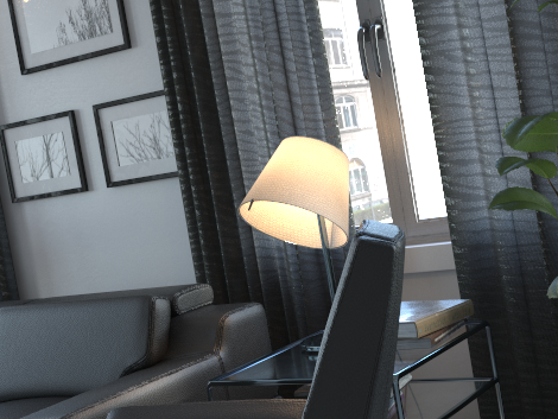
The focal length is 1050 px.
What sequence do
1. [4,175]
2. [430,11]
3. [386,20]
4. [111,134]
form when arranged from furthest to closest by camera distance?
1. [4,175]
2. [111,134]
3. [386,20]
4. [430,11]

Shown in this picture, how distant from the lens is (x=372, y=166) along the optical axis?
3.57 meters

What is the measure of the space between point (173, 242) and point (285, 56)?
921mm

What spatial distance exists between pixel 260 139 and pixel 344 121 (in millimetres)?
295

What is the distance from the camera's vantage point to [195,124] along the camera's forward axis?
3.76 metres

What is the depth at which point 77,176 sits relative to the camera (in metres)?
4.24

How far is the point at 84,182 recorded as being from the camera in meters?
4.23

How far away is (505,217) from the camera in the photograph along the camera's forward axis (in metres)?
3.14

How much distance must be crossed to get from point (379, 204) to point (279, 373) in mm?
954

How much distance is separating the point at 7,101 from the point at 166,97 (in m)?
0.92

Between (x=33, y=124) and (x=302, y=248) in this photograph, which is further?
(x=33, y=124)

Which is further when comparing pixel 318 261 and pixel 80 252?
pixel 80 252

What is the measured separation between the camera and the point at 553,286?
93.7 inches

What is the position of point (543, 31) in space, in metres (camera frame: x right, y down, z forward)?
(0.77, -0.52, 3.02)

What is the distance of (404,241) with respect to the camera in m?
2.00

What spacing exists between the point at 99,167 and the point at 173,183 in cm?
38

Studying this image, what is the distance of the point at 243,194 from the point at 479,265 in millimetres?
917

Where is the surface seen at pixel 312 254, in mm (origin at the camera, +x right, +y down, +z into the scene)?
(114, 151, 3520)

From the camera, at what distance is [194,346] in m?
3.19

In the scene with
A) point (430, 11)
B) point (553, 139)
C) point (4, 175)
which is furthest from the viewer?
point (4, 175)

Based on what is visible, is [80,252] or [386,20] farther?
[80,252]

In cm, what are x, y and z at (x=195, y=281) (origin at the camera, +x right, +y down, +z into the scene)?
(-31, 27, 400)

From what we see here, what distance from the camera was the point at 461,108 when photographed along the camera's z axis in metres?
3.18
